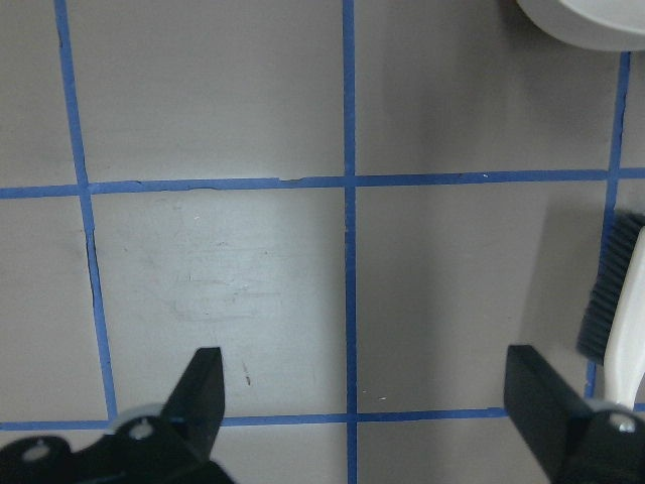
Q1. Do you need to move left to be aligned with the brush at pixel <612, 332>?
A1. No.

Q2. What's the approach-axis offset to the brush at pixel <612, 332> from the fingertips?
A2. Around 0.244 meters.

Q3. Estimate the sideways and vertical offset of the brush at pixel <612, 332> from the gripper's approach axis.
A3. 0.230 meters to the right, then 0.092 meters down.

